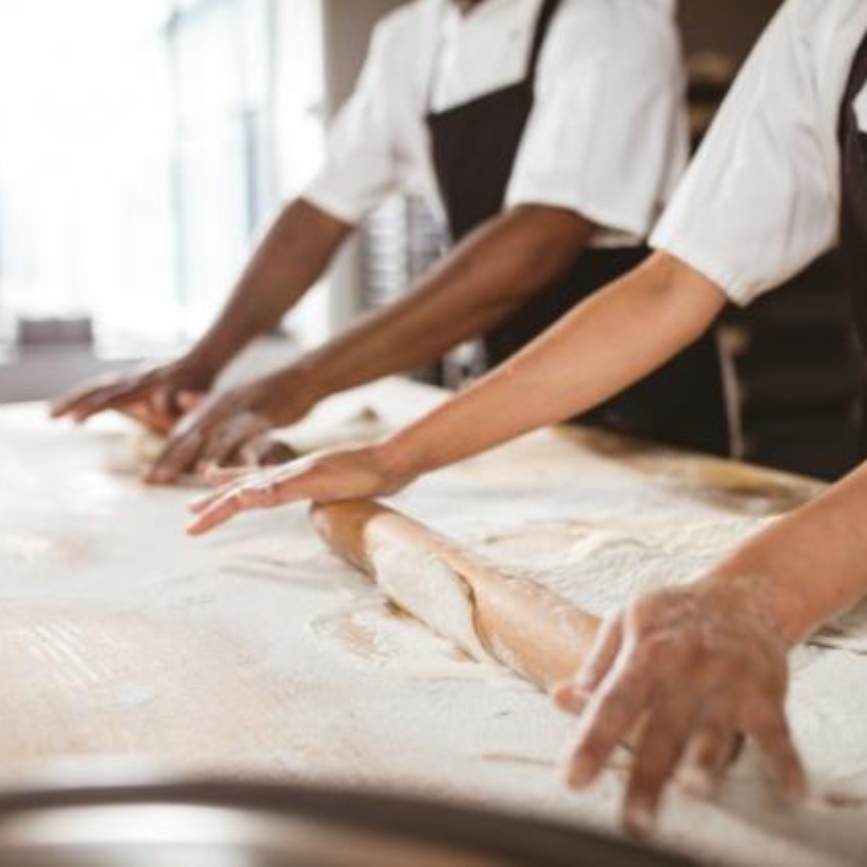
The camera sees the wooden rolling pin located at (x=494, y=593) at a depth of 121 cm.
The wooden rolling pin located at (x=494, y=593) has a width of 5 cm.
